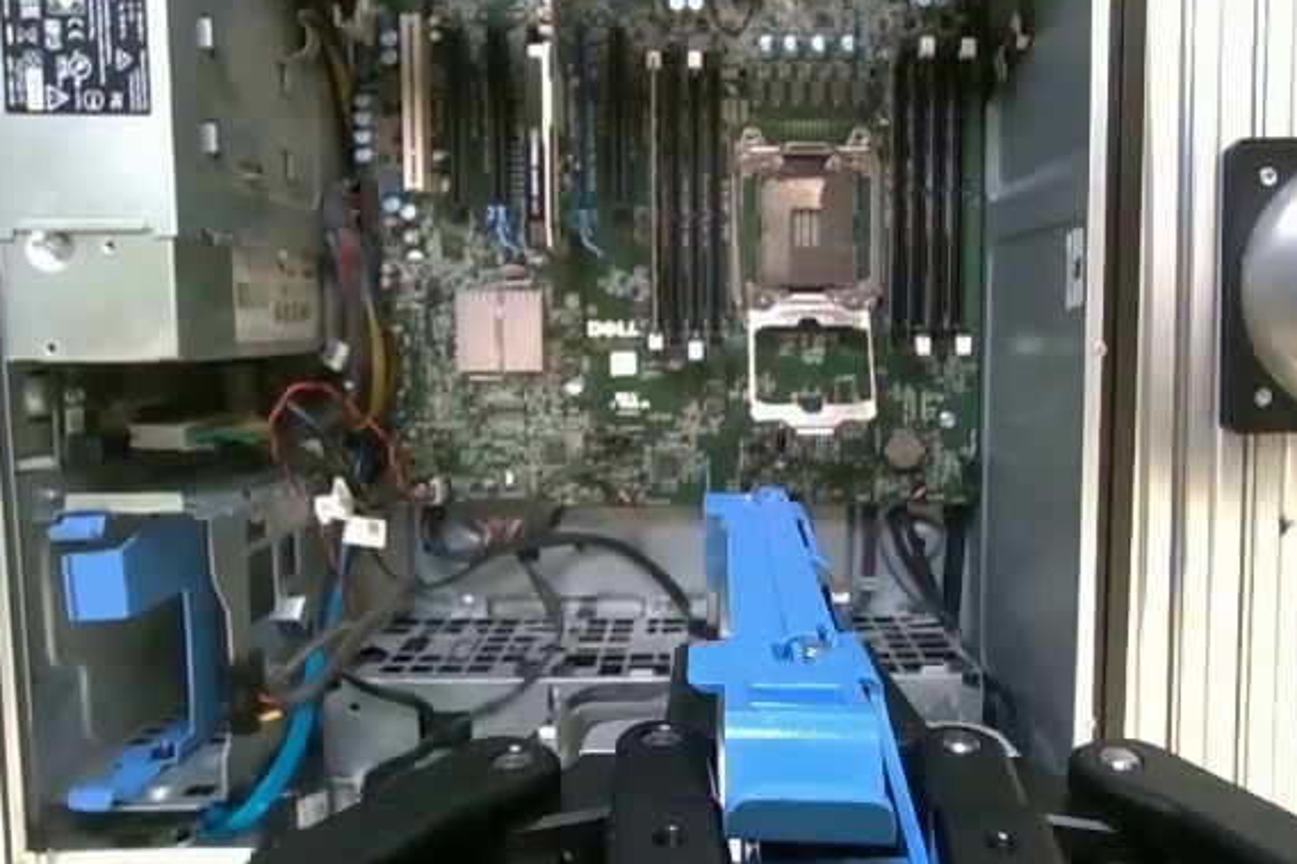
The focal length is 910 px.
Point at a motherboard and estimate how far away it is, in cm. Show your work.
Location: (669, 165)
Endpoints: (378, 208), (978, 198)
Apparent size = √((978 - 378)² + (208 - 198)²) = 600 px
Physical size ≈ 30.7 cm
Depth = focal length · physical size / apparent size = 910 · 30.7 / 600 = 46.6 cm
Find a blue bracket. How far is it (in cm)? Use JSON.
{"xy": [810, 751], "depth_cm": 10.8}
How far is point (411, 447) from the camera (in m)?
0.473
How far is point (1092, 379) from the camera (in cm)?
33.0
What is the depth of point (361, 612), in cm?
44.1
